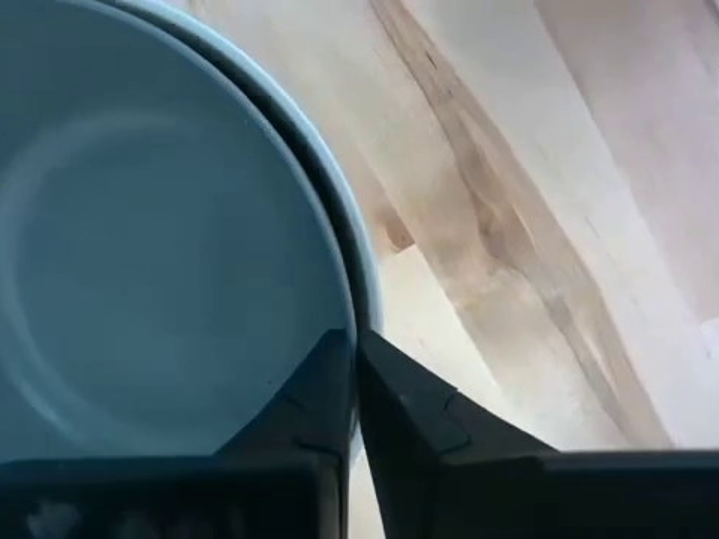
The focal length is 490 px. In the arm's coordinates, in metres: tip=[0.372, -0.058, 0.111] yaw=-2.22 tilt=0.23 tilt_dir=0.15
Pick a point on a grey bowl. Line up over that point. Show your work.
Grey bowl: at (95, 279)
Spot straight below the gripper: (381, 256)
Gap right in the picture ≈ -0.091 m
Gap up in the picture ≈ 0.004 m
Picture right, in the arm's axes = (cos(yaw), sin(yaw)) = (cos(-2.22), sin(-2.22)) = (-0.605, -0.797)
Picture up, in the arm's axes = (-sin(yaw), cos(yaw)) = (0.797, -0.605)
Move = gap right · picture right + gap up · picture up = -0.091 · (-0.605, -0.797) + 0.004 · (0.797, -0.605) = (0.058, 0.070) m
New position = tip + move = (0.372, -0.058) + (0.058, 0.070) = (0.430, 0.012) m
Length of the move = √(0.058² + 0.070²) = 0.091 m
Lined up before the move (within 0.02 m)? 0.091 ≥ 0.02, so no
